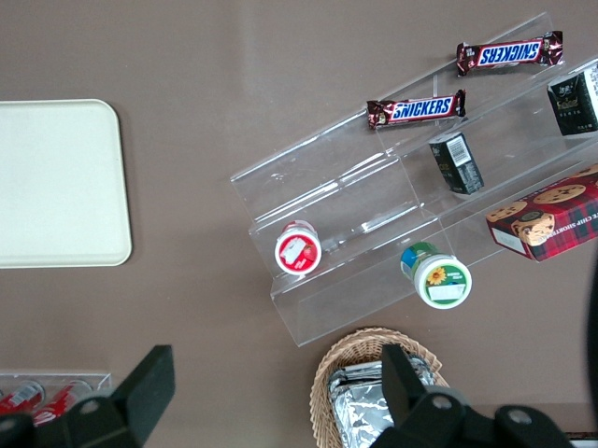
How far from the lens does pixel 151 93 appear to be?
550mm

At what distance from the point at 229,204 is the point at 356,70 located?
10.86 inches

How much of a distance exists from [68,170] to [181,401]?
42.2 cm

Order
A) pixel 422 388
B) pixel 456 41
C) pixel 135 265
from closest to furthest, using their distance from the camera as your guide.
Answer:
pixel 422 388
pixel 456 41
pixel 135 265

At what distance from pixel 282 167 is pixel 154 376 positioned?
0.459 meters

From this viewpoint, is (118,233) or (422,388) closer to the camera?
(422,388)

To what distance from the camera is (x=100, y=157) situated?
56.5 cm

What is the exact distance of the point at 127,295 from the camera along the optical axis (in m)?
0.606

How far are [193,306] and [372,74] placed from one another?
18.02 inches

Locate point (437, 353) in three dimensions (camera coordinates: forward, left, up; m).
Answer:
(0.619, -0.221, -0.220)

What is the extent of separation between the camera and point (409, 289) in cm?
50.7

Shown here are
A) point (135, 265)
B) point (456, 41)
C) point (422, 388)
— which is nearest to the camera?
point (422, 388)

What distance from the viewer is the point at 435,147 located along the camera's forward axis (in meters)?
0.459

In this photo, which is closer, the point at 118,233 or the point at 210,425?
the point at 118,233

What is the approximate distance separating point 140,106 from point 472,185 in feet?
1.552

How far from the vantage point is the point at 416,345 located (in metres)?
0.580

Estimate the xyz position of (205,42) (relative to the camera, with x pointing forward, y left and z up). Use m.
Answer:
(0.537, 0.144, 0.258)

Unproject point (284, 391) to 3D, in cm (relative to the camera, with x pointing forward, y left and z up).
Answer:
(63.3, 3.4, -29.0)

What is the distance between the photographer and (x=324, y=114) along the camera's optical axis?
1.808 ft

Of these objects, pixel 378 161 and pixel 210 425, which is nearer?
pixel 378 161

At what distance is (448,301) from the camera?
0.352 metres

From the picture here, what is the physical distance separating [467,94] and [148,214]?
0.514 metres

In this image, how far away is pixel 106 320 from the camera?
2.024 feet
